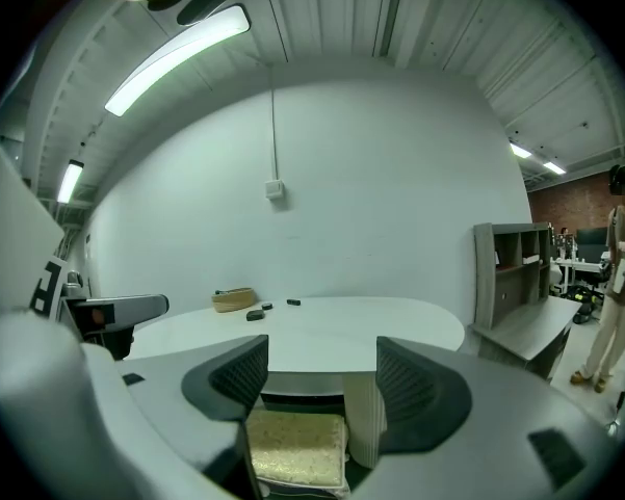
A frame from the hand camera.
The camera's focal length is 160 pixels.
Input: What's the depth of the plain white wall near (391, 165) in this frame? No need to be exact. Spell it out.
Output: Seventy-six centimetres.
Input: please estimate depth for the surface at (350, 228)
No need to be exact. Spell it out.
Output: Seventy-eight centimetres.
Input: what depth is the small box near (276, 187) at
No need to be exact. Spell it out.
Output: Seventy-nine centimetres.
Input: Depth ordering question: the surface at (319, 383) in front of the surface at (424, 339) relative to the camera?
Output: No.
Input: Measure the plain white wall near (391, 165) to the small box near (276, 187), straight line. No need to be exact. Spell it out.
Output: Sixty-four centimetres.
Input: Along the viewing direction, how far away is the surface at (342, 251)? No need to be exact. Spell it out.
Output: Seventy-eight centimetres.
